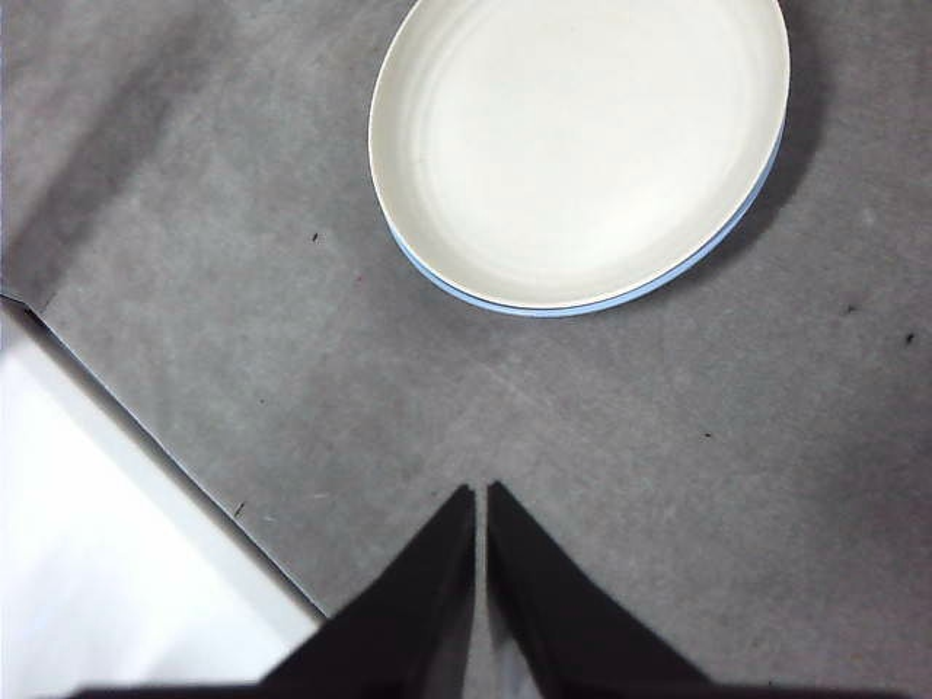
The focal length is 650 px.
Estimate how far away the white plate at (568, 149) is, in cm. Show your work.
Physical size ~ 19.9 cm
Edge pixels: (370, 157), (772, 157)
Size in the image = 772 - 370 = 402 px
Depth = focal length * physical size / size in the image = 650 * 19.9 / 402 = 32.2 cm
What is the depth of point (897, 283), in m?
0.273
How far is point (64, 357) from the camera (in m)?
0.436
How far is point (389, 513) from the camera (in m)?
0.328
